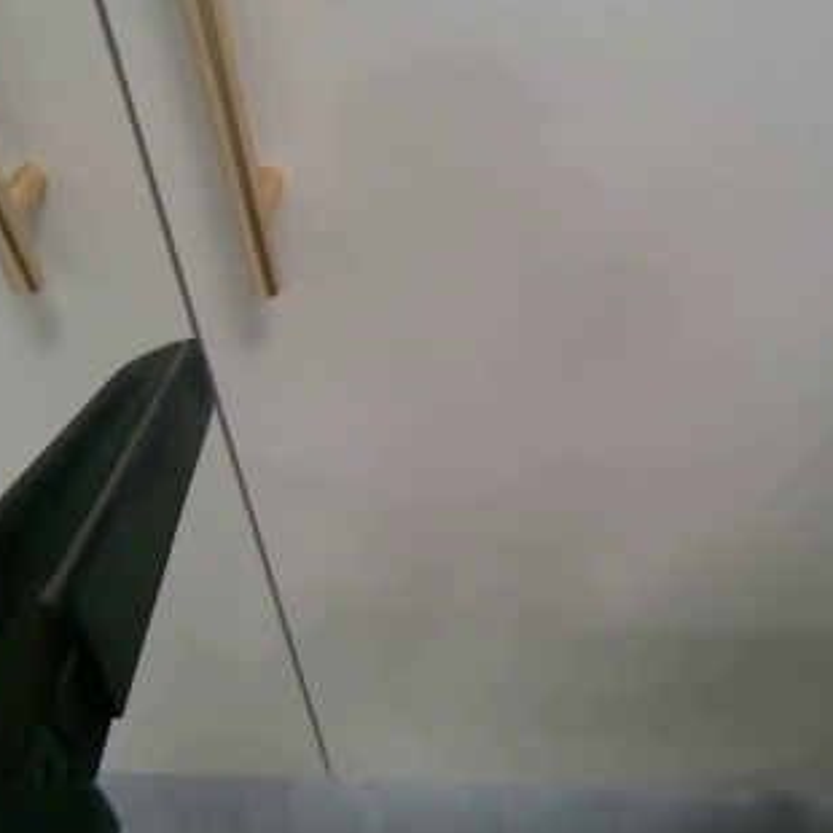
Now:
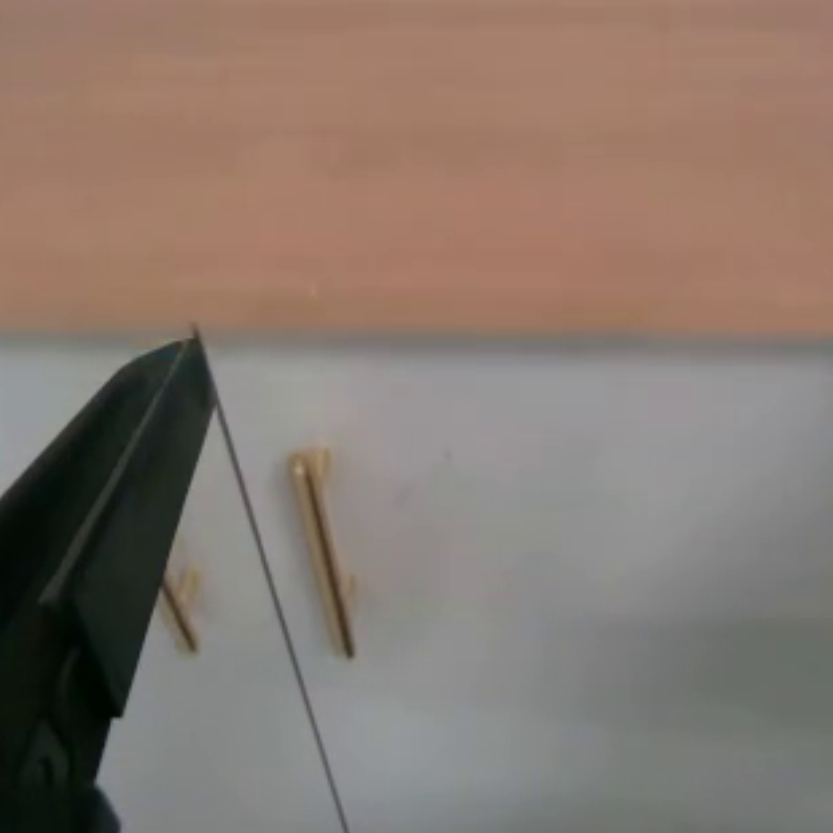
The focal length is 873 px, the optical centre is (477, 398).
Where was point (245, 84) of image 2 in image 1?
out of view
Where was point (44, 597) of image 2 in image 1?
on the gripper
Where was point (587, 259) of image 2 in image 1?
out of view
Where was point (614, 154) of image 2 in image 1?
out of view
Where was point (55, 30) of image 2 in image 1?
out of view
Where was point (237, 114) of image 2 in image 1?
out of view
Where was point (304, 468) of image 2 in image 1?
out of view
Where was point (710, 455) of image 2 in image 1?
out of view
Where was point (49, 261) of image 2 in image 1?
out of view
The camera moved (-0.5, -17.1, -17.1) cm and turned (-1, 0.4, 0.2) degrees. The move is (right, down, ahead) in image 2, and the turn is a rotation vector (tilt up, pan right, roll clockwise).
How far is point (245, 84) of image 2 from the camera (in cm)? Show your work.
Same point in image 1: out of view, so can't triangulate
Depth ≈ 41.4 cm
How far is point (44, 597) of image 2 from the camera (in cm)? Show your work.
Same point in image 1: it moves with the camera, so can't triangulate
Depth ≈ 8.1 cm
